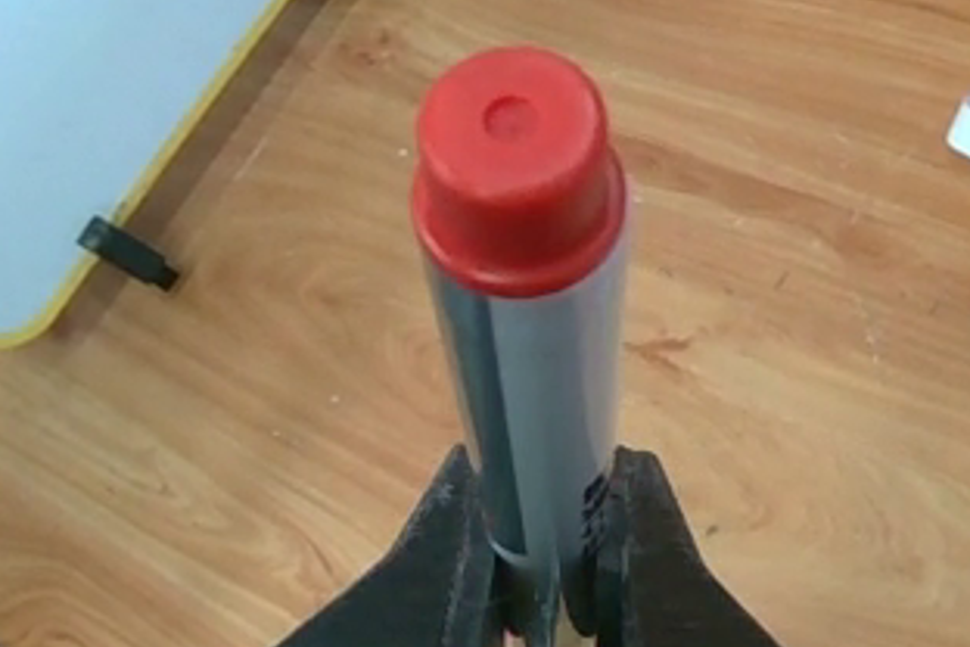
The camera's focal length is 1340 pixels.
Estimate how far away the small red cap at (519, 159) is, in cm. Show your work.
Real size ≈ 1.2 cm
Opposite edges: (519, 48), (519, 297)
Size in pixels = 297 - 48 = 249 px
Distance from the camera = focal length × real size / size in pixels = 1340 × 1.2 / 249 = 6.5 cm
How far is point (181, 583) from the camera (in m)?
0.478
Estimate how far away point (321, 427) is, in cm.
48.4
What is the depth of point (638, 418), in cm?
44.4
